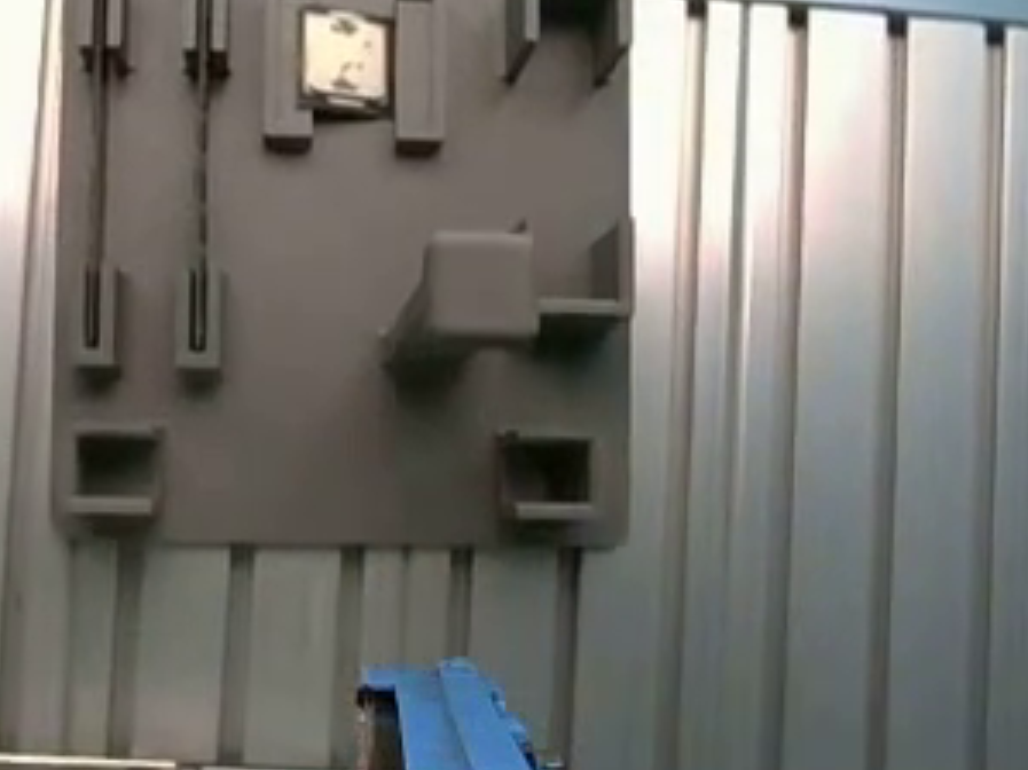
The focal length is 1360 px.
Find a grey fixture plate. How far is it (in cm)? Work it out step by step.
Position in the image: (276, 434)
Endpoints: (59, 242), (630, 253)
Size in the image = √((630 - 59)² + (253 - 242)²) = 571 px
Real size ≈ 20.1 cm
Depth = focal length · real size / size in the image = 1360 · 20.1 / 571 = 47.9 cm
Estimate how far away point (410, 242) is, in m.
0.494
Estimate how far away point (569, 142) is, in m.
0.503
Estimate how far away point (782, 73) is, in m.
0.521
